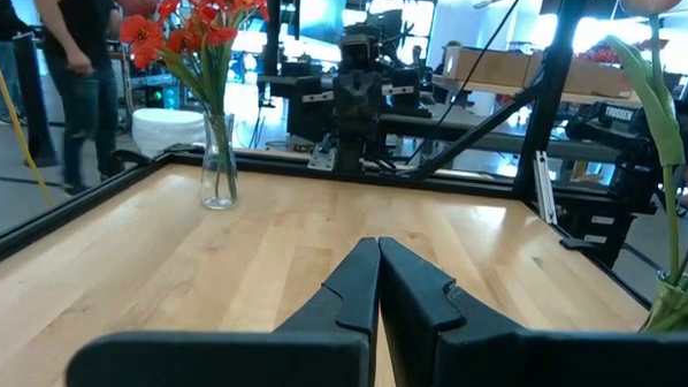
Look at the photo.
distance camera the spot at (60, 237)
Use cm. 45.0 centimetres
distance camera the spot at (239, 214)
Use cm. 56.8 centimetres
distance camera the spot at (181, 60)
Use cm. 46.4 centimetres
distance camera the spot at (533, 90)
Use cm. 70.2 centimetres
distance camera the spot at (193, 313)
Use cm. 35.2 centimetres
